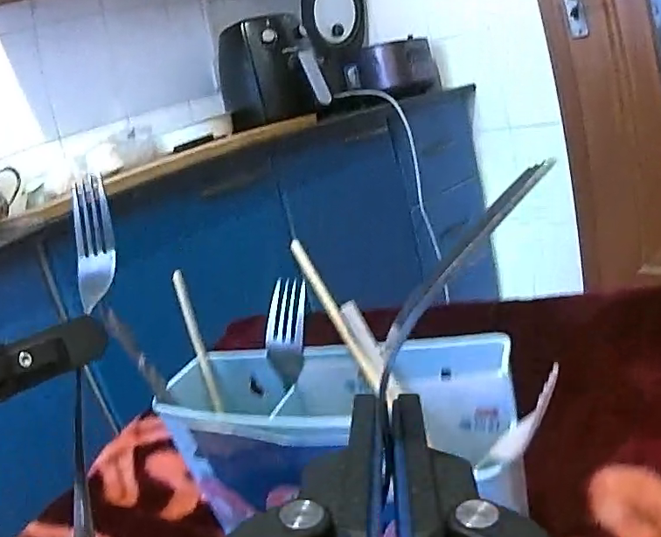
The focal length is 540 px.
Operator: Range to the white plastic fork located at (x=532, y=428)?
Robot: around 19.5 cm
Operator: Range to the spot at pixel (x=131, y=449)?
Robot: around 43.6 cm
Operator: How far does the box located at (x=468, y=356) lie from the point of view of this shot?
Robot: around 25.8 cm
